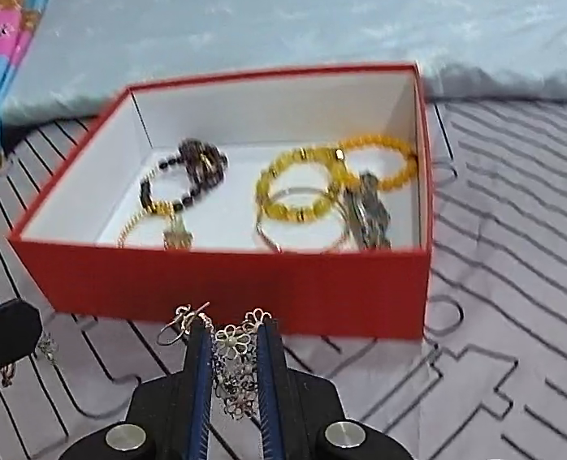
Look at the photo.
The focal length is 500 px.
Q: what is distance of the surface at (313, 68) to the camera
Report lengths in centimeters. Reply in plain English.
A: Along the camera's viewing axis, the surface at (313, 68) is 35.1 cm out.
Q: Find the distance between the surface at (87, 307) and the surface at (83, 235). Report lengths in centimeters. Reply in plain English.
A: The surface at (87, 307) and the surface at (83, 235) sit about 6.5 cm from each other.
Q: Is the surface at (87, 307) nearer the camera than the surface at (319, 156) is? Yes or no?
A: Yes
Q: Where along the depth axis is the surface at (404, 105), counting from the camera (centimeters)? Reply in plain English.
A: The surface at (404, 105) sits 35.5 cm from the camera.
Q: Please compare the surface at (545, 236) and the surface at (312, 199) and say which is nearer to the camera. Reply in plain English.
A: Out of the surface at (545, 236) and the surface at (312, 199), closest to the camera is the surface at (545, 236).
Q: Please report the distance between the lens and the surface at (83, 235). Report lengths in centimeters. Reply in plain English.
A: Relative to the camera, the surface at (83, 235) sits at a depth of 33.3 cm.
